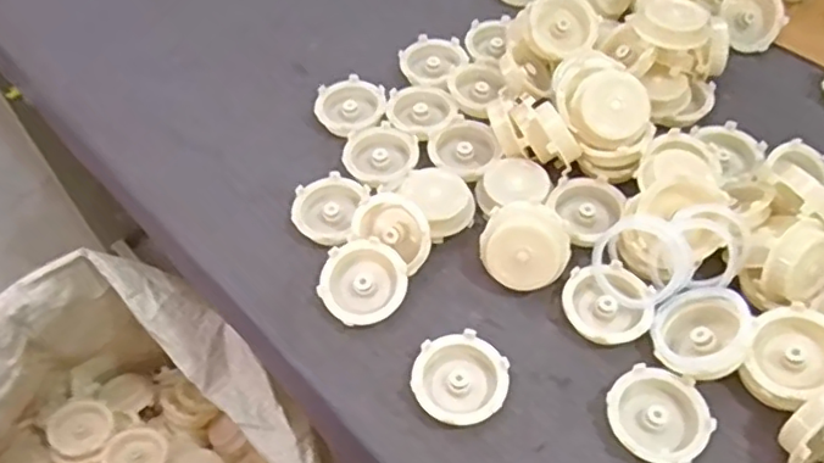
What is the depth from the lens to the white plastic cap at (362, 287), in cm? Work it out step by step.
Edge pixels: (316, 285), (408, 285)
Real span across the line of sight ≈ 6.3 cm
Span in the image = 408 - 316 = 92 px
Focal length ≈ 690 px
Distance from the camera = focal length · real span / span in the image = 690 · 6.3 / 92 = 47.2 cm
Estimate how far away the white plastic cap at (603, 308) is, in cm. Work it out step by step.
Edge pixels: (562, 307), (654, 308)
Real span across the line of sight ≈ 6.2 cm
Span in the image = √((654 - 562)² + (308 - 307)²) = 92 px
Distance from the camera = focal length · real span / span in the image = 690 · 6.2 / 92 = 46.5 cm
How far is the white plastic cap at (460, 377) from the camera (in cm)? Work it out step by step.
Edge pixels: (410, 377), (510, 377)
Real span across the line of sight ≈ 6.3 cm
Span in the image = 510 - 410 = 100 px
Distance from the camera = focal length · real span / span in the image = 690 · 6.3 / 100 = 43.5 cm
